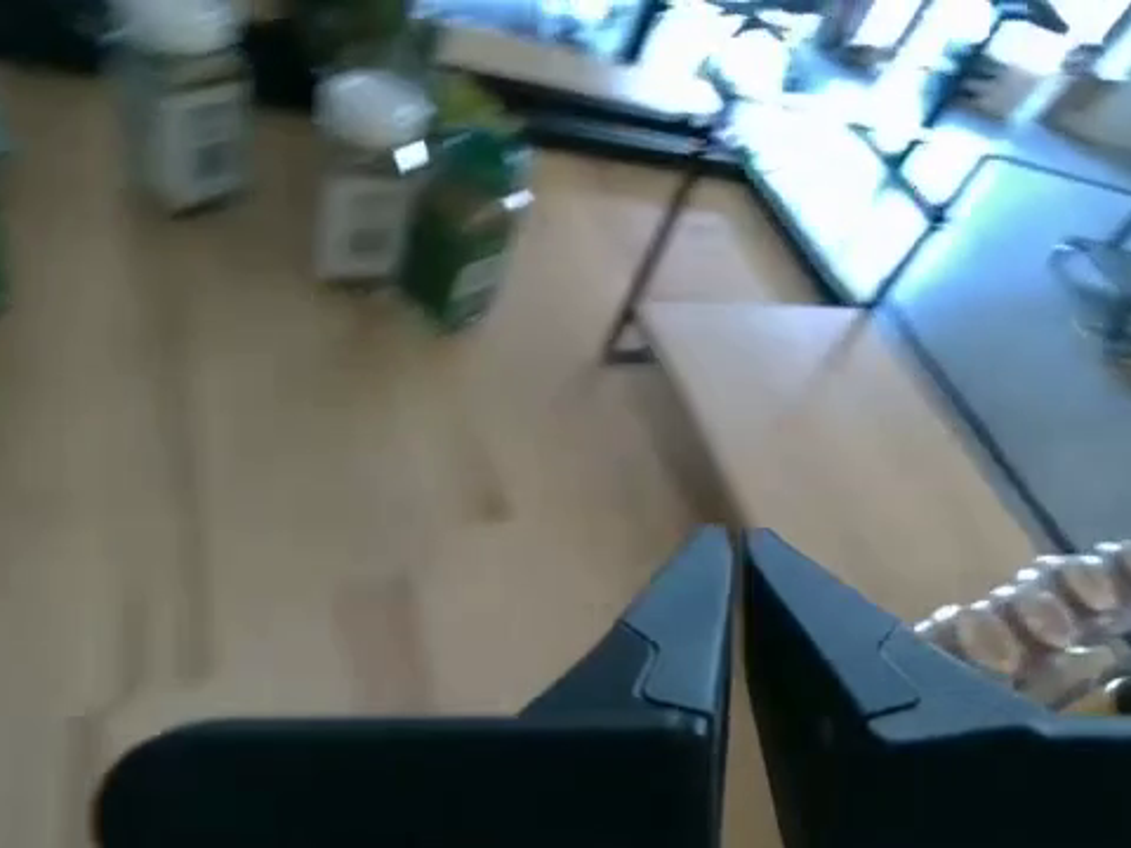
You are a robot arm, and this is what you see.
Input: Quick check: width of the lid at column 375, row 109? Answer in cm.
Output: Around 5.4 cm
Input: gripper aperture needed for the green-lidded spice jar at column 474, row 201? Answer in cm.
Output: Around 4.8 cm
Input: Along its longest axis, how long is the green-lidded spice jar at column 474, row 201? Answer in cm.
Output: Around 10.5 cm
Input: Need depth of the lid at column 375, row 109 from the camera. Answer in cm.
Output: Around 36.3 cm
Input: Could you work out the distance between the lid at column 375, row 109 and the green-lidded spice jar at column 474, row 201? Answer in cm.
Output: Around 6.1 cm
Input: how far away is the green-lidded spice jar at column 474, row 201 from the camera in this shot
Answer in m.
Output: Around 0.378 m
